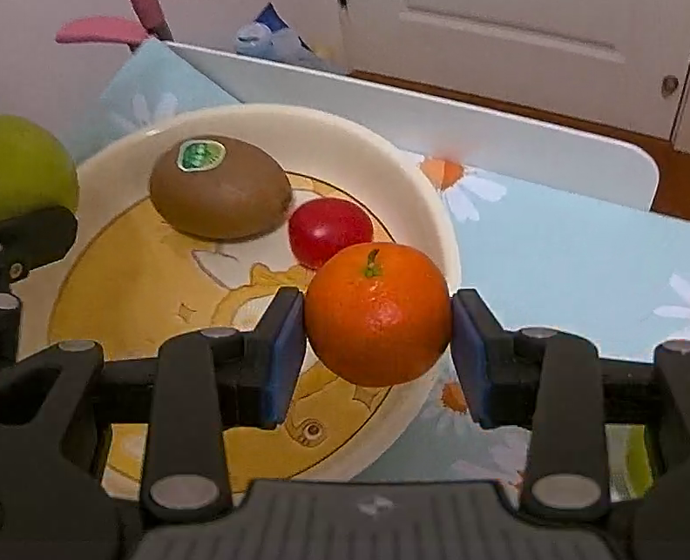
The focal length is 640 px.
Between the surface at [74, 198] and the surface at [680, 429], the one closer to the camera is the surface at [680, 429].
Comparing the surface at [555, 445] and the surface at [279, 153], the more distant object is the surface at [279, 153].
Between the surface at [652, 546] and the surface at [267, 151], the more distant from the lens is the surface at [267, 151].
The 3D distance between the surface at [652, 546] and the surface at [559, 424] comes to 2.5 cm.
